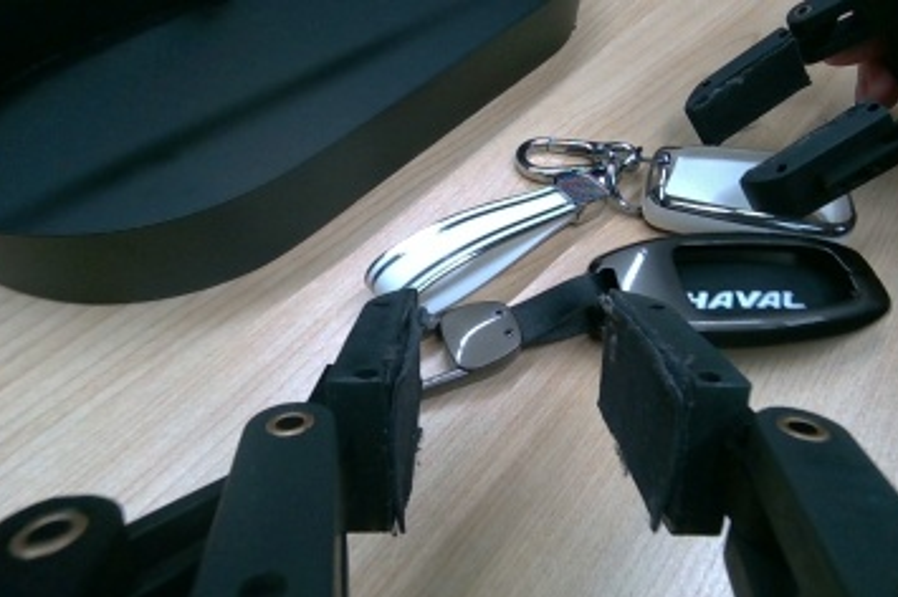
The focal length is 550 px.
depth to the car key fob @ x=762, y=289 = 162 mm.
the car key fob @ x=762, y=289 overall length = 78 mm.
